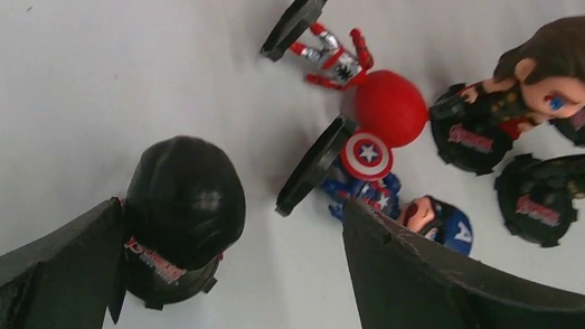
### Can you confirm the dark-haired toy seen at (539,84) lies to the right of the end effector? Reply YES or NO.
YES

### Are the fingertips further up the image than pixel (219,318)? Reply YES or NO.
YES.

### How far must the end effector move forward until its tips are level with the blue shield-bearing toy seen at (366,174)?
Roughly 5.2 centimeters.

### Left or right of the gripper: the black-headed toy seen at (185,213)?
The answer is left.

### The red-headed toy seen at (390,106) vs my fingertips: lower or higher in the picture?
The red-headed toy seen at (390,106) is higher in the picture.

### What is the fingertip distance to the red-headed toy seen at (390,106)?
12.3 centimeters away.

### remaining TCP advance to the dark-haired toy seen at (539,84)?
7.7 centimeters more.

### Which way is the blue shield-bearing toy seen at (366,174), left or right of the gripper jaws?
Going by the photo, right.

